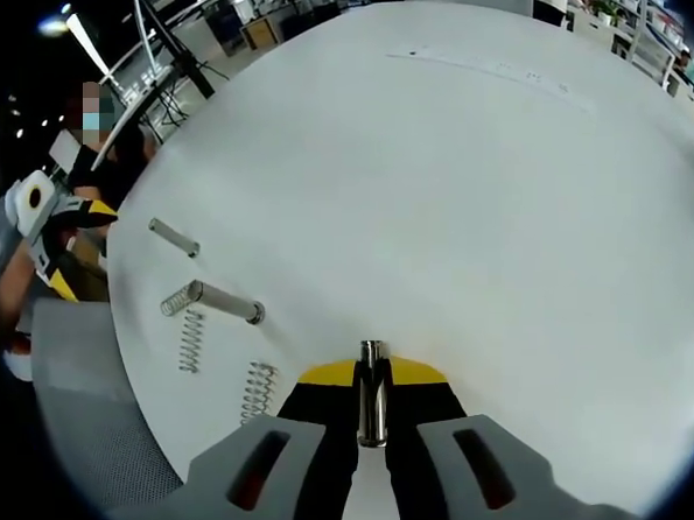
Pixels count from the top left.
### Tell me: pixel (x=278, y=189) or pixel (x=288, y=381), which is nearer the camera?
Pixel (x=288, y=381)

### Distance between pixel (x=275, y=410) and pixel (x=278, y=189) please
17.4 cm

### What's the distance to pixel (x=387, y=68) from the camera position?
25.2 cm

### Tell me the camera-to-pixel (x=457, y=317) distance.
12.1 cm

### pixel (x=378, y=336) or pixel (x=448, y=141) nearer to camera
Pixel (x=378, y=336)

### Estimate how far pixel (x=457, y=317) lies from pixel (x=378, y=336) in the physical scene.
4.5 cm

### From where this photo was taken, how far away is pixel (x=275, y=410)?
13.0 cm

